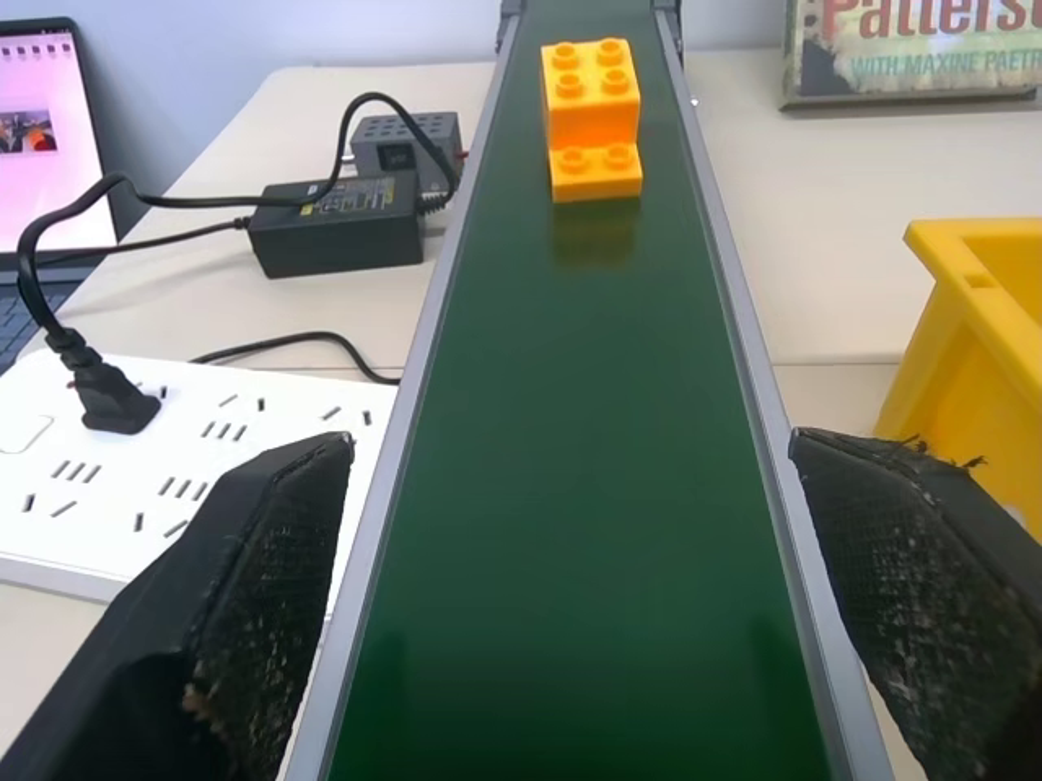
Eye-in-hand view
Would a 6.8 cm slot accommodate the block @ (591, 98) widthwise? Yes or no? Yes.
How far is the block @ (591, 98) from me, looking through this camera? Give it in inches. Approximately 8.8 in.
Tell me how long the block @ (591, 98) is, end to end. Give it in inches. Approximately 2.4 in.
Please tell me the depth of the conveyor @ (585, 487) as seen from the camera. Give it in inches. Approximately 5.5 in.
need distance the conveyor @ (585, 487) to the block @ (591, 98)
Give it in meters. Approximately 0.151 m.
